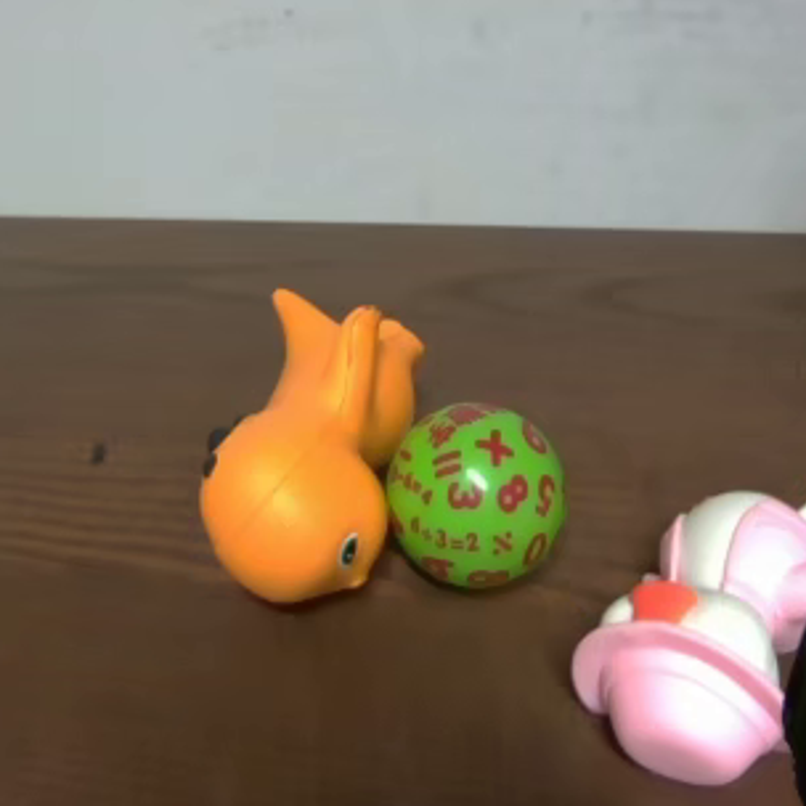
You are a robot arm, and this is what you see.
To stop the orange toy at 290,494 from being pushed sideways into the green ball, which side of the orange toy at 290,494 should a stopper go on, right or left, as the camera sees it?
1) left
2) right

2

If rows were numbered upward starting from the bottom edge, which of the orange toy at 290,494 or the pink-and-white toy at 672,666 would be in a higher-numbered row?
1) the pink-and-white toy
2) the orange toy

2

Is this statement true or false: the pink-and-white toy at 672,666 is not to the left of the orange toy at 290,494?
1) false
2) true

2

